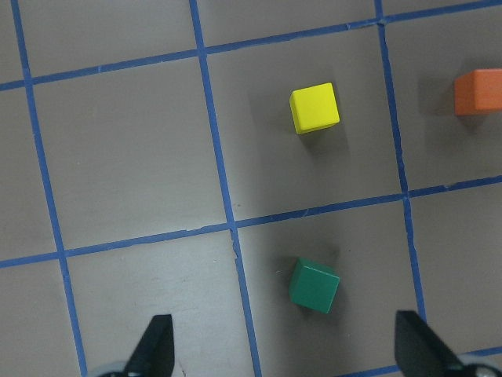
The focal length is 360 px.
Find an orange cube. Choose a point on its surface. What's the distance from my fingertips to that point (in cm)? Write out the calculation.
Where the fingertips would meet: at (281, 320), depth ≈ 16.0 cm
Orange cube: at (478, 89), depth ≈ 44.6 cm
Forward = object depth − fingertip depth = 44.6 − 16.0 = 28.6 cm
Right of the fingertips ≈ 26.5 cm
Down from the fingertips ≈ -17.9 cm
Distance = √(forward² + right² + down²) = √(28.6² + 26.5² + (-17.9)²) = 42.9 cm
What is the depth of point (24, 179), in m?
0.496
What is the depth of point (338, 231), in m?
0.500
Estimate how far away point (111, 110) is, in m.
0.492
